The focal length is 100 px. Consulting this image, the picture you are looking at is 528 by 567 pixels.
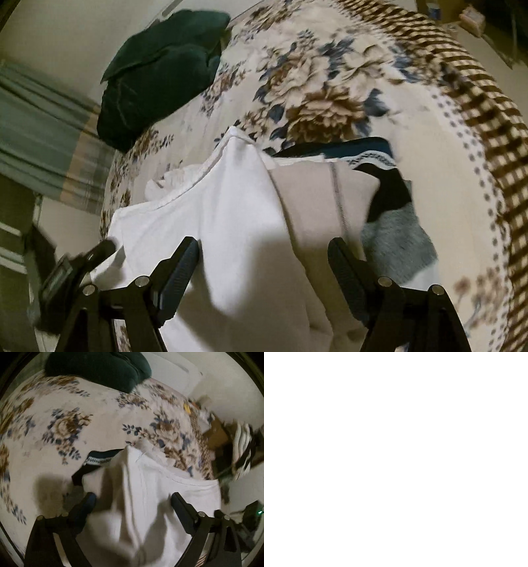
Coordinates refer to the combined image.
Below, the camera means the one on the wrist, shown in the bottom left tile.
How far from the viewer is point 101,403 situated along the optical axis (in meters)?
0.356

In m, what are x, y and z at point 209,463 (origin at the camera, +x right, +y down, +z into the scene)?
(0.503, 0.004, 0.512)

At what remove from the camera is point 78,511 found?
6.7 cm

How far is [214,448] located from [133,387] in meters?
1.517

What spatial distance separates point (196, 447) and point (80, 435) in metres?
0.597

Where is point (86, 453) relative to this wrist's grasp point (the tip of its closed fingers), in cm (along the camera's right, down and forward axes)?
(-13.1, -6.3, 13.6)

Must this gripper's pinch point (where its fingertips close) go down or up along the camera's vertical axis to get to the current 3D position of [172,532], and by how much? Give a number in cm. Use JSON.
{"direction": "down", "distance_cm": 4.4}

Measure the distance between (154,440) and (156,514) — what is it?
1.104 ft

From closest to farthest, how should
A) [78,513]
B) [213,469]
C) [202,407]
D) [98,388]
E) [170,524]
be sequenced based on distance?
1. [78,513]
2. [170,524]
3. [98,388]
4. [202,407]
5. [213,469]

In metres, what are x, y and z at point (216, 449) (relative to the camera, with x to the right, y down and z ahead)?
(1.377, -0.217, 1.200)

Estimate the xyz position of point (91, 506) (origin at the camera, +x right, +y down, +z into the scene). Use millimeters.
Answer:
(-42, 43, 88)

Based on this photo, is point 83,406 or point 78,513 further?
point 83,406

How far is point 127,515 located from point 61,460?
0.817ft

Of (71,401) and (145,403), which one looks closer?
(71,401)

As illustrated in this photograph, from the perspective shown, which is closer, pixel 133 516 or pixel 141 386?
pixel 133 516

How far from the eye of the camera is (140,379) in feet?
1.697

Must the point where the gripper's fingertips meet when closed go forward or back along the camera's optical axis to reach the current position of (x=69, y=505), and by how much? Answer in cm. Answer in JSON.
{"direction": "forward", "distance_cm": 7.0}

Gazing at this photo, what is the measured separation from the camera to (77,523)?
0.061m

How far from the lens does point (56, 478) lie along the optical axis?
206 mm

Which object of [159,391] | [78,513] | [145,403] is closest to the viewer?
[78,513]

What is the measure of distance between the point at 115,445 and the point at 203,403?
1325mm

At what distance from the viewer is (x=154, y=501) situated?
0.329 feet

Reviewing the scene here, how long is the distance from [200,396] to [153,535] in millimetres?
1458

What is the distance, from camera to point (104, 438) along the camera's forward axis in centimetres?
30.7

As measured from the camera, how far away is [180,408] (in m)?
0.642

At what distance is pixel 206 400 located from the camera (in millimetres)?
815

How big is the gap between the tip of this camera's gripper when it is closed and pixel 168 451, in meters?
0.317
